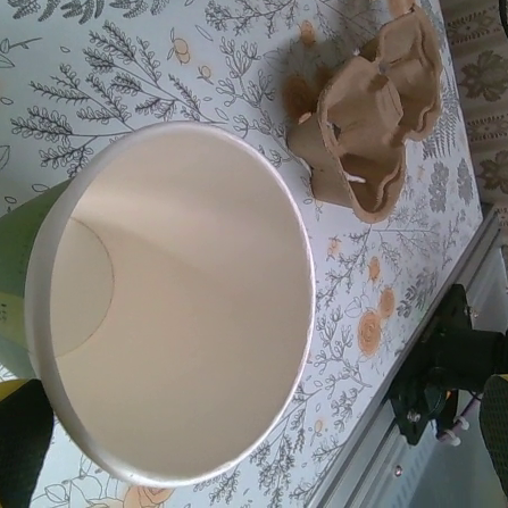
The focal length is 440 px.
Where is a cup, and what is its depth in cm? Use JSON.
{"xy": [173, 304], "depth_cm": 18.0}
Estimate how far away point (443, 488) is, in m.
0.49
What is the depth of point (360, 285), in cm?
37.6
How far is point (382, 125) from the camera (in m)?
0.34
